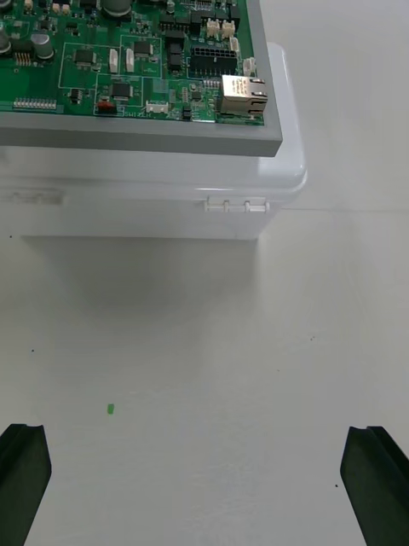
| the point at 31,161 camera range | 20.8 cm |
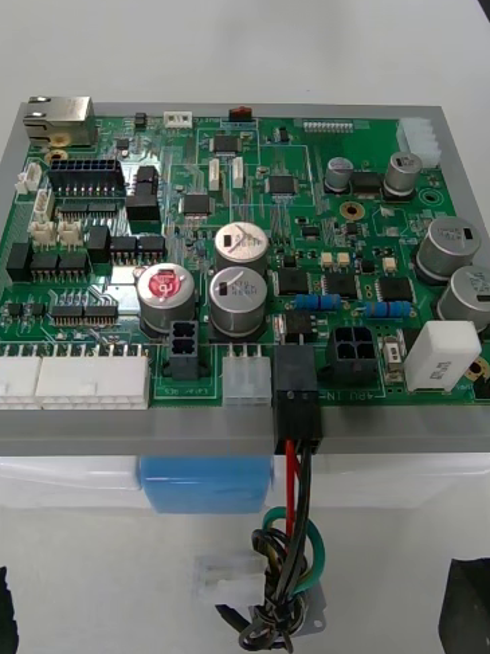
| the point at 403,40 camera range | 57.3 cm |
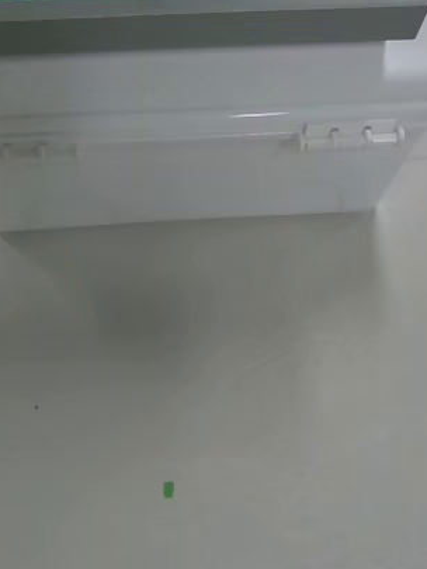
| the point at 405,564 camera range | 26.7 cm |
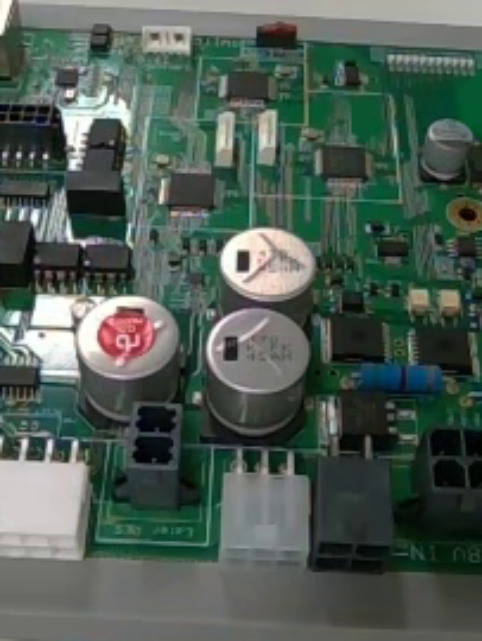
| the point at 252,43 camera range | 23.6 cm |
